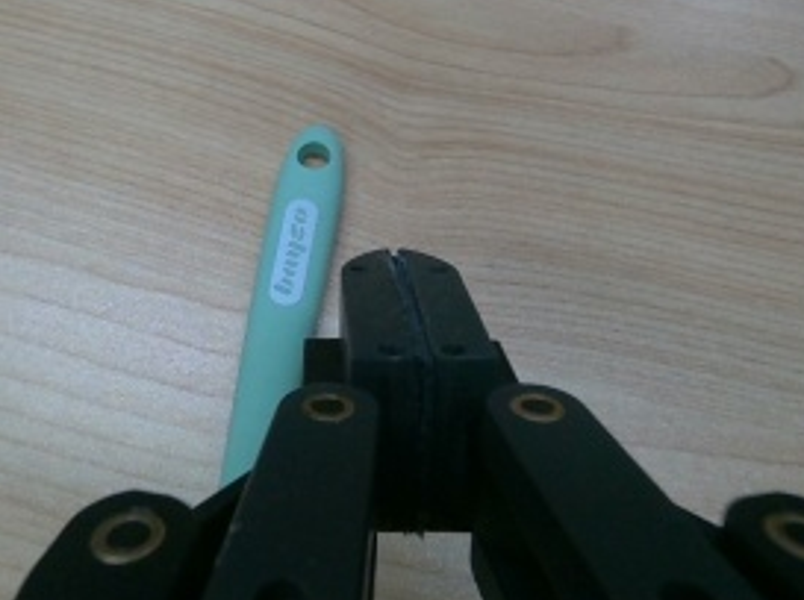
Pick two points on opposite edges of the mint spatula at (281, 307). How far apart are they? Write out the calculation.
Real size ≈ 1.3 cm
Edges: (252, 301), (315, 315)
Apparent size = √((315 - 252)² + (315 - 301)²) = 65 px
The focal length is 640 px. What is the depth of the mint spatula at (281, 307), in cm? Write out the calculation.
Distance from the camera = focal length · real size / apparent size = 640 · 1.3 / 65 = 12.8 cm
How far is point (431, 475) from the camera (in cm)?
7.8
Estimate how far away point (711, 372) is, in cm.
13.4
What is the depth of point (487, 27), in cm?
16.7
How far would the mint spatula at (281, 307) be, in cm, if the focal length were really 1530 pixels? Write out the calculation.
Distance from the camera = focal length · real size / apparent size = 1530 · 1.3 / 65 = 30.6 cm
